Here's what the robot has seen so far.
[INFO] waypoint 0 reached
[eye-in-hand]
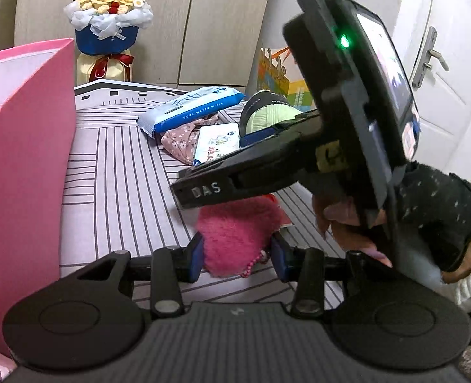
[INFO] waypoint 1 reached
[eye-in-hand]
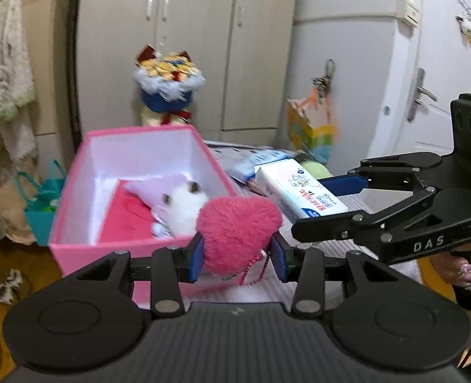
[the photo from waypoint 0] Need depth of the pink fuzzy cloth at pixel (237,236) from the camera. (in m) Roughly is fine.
0.14 m.

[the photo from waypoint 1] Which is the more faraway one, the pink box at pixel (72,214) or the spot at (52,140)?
The spot at (52,140).

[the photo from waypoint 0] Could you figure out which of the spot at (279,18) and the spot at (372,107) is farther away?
The spot at (279,18).

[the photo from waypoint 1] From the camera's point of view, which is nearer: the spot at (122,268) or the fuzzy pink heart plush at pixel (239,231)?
The spot at (122,268).

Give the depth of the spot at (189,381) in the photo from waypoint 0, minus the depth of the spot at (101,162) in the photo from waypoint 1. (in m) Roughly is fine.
-0.38 m.

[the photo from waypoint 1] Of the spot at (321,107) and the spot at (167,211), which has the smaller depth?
The spot at (167,211).

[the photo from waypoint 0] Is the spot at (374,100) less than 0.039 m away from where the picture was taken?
No.

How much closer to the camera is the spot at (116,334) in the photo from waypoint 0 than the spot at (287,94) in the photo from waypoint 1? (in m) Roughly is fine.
1.20 m.

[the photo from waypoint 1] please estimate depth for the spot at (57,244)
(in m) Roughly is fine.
0.17 m.

